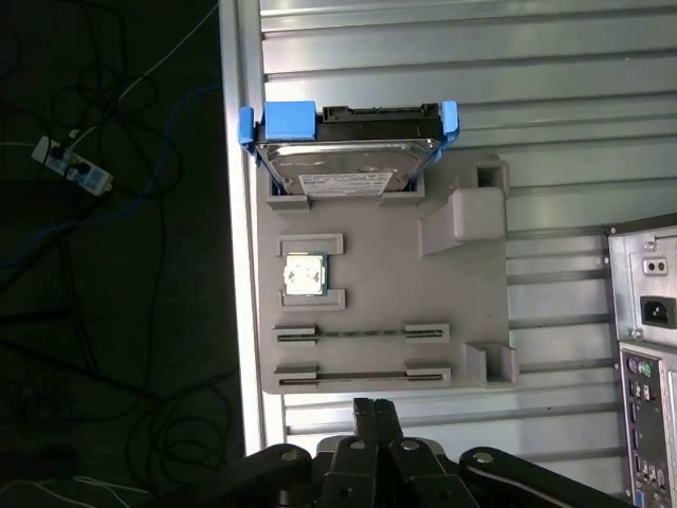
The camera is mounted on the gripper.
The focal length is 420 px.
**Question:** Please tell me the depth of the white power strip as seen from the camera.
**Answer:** Approximately 1.179 meters

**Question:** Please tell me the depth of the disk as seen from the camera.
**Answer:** Approximately 0.239 meters

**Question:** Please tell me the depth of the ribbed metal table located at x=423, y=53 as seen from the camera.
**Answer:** Approximately 0.381 meters

